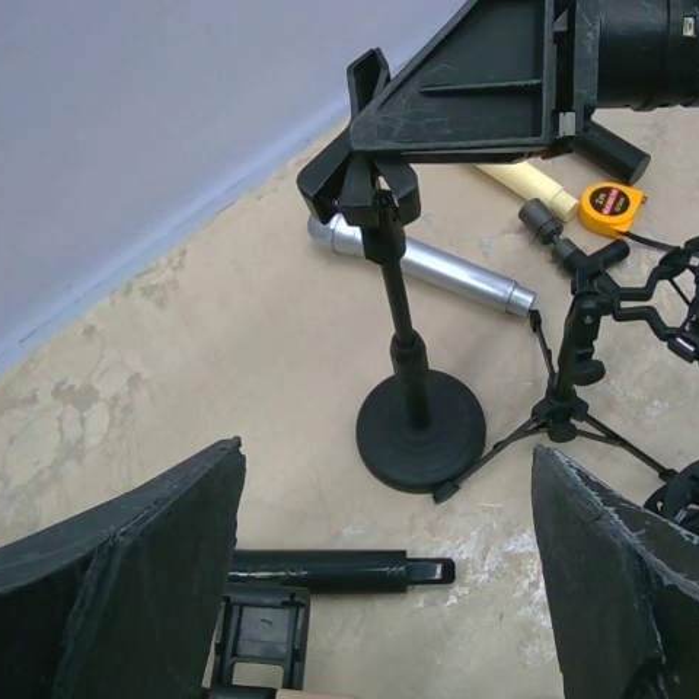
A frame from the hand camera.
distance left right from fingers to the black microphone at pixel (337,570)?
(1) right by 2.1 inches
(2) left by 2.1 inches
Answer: 2
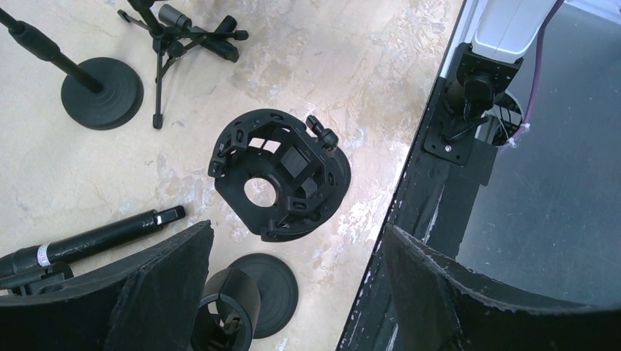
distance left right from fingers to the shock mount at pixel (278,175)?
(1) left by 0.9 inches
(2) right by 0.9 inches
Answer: 1
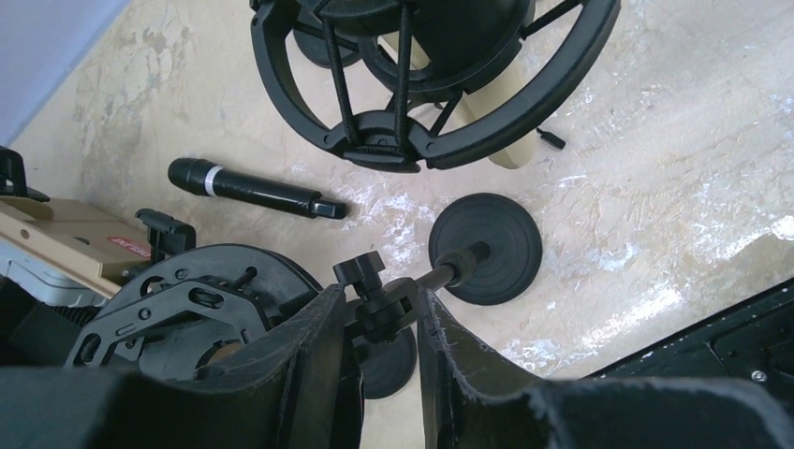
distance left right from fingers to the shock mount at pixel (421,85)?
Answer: Right by 0.5 inches.
